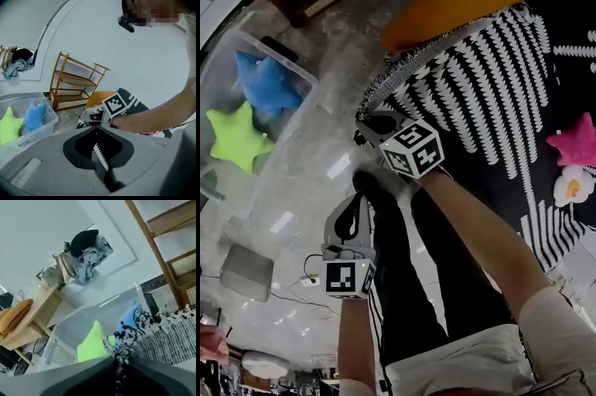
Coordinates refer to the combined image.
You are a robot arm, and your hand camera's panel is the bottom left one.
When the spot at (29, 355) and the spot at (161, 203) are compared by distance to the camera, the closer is the spot at (161, 203).
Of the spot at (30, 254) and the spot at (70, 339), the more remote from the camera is the spot at (30, 254).
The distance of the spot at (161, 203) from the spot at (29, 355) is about 210.7 cm.
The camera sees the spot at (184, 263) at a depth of 68.0 cm.
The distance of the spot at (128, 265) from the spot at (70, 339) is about 66.4 cm.
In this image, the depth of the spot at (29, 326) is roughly 77.5 cm.
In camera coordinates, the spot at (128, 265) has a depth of 84.6 cm.
